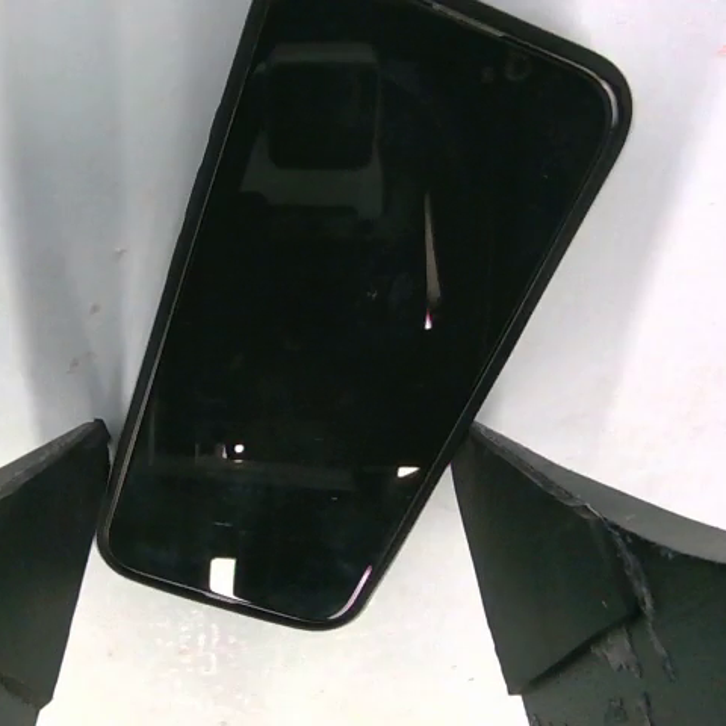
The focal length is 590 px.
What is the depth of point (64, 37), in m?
0.124
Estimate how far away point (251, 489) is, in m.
0.149
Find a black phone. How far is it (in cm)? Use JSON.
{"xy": [412, 155], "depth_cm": 11.7}
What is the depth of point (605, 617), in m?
0.078
